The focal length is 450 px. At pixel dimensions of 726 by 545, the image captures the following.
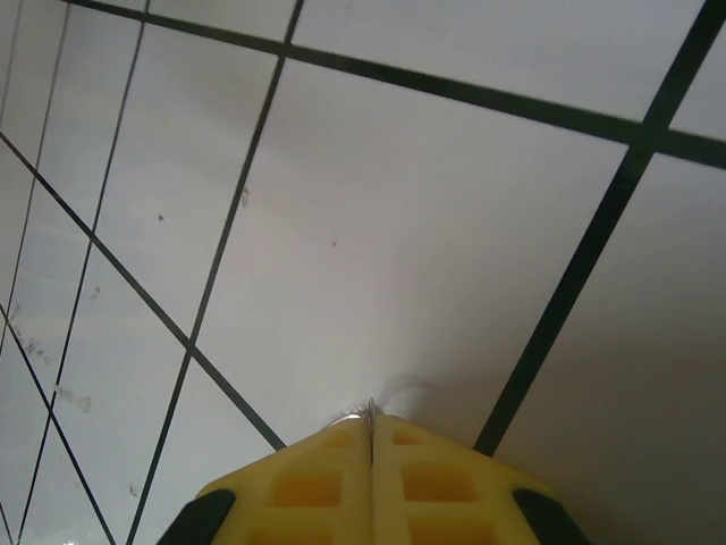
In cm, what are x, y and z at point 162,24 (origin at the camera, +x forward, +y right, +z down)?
(17.8, -8.0, -10.1)

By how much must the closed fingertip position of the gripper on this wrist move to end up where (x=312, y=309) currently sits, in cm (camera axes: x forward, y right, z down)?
(2.5, -1.5, -2.6)

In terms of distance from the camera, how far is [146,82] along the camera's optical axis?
0.603 ft

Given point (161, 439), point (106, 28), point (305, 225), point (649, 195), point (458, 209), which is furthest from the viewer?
point (106, 28)

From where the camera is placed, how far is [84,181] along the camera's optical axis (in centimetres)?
22.0

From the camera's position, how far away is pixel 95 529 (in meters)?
0.194

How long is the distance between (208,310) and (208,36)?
0.096 meters

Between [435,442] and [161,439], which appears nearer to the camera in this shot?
[435,442]

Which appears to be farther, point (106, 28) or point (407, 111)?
point (106, 28)

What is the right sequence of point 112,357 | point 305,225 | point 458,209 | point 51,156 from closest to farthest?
point 458,209 → point 305,225 → point 112,357 → point 51,156

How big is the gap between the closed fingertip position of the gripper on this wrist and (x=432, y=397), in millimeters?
16

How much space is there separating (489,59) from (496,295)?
0.157 feet

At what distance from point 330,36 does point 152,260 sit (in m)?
0.108

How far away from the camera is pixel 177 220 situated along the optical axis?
163 mm

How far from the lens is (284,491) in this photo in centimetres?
7.1

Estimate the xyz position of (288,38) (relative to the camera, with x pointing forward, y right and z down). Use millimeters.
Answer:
(129, -21, -69)

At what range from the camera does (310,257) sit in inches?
4.71

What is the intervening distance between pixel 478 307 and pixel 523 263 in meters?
0.012

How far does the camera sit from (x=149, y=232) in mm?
176

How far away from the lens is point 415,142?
10.1 cm

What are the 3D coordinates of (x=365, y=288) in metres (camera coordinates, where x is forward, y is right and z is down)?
(0.108, 0.001, 0.003)

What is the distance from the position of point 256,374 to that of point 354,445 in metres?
0.061

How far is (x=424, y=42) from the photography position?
0.100 m

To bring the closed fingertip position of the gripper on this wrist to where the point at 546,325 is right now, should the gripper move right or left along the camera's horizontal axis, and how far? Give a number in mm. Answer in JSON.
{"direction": "right", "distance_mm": 31}

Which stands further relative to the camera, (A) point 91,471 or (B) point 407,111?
(A) point 91,471

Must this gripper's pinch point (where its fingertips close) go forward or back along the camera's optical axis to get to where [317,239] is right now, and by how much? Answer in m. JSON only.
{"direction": "forward", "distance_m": 0.025}

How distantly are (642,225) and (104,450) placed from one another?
0.704 feet
